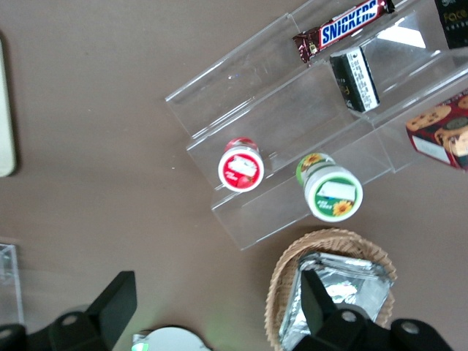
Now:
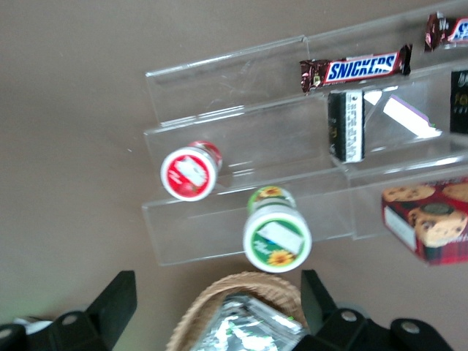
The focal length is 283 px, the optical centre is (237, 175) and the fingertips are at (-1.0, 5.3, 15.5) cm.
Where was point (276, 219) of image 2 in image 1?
[328, 179]
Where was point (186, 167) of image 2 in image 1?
[237, 164]
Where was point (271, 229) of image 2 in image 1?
[327, 188]
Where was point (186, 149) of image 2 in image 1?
[232, 150]
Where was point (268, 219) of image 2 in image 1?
[322, 181]
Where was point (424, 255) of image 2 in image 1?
[459, 165]
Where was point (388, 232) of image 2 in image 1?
[422, 156]
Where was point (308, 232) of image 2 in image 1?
[357, 180]
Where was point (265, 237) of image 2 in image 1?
[324, 195]
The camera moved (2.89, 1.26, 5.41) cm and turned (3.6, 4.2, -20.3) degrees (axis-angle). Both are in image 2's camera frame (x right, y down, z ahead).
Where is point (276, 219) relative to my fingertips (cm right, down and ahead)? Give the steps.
Same point in image 1: (328, 179)
Lens distortion: small
Without the rotation = (328, 179) rotated by (-3.6, -4.2, 20.3) degrees = (297, 224)
Disparity in x = 297 − 276 = 21 px
Pixels from centre = 297 − 237 = 60 px
Depth = (focal length × move right − pixels from centre × move ahead) / disparity = (283 × 2.89 − 60 × 5.41) / 21 = (817.87 − 324.6) / 21 = 493.27 / 21 = 23.5 cm
Right of the camera = (x − centre x) × depth / focal length = (276 − 237) × 23.5 / 283 = 3.2 cm
Down from the camera = (y − centre y) × depth / focal length = (219 − 175) × 23.5 / 283 = 3.7 cm
Offset = (right, down, depth) − fingertips = (3.2, 3.7, 23.5) − (-1.0, 5.3, 15.5) = (4.2, -1.6, 8.0) cm
Between the fingers? no
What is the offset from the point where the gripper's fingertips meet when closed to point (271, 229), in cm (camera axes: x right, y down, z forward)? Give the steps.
Same point in image 1: (327, 188)
Lens distortion: small
Without the rotation = (327, 188) rotated by (-3.6, -4.2, 20.3) degrees = (293, 232)
Disparity in x = 293 − 271 = 22 px
Pixels from centre = 293 − 237 = 56 px
Depth = (focal length × move right − pixels from centre × move ahead) / disparity = (283 × 2.89 − 56 × 5.41) / 22 = (817.87 − 302.96) / 22 = 514.91 / 22 = 23.4 cm
Right of the camera = (x − centre x) × depth / focal length = (271 − 237) × 23.4 / 283 = 2.8 cm
Down from the camera = (y − centre y) × depth / focal length = (229 − 175) × 23.4 / 283 = 4.5 cm
Offset = (right, down, depth) − fingertips = (2.8, 4.5, 23.4) − (-1.0, 5.3, 15.5) = (3.8, -0.8, 7.9) cm
Between the fingers? no
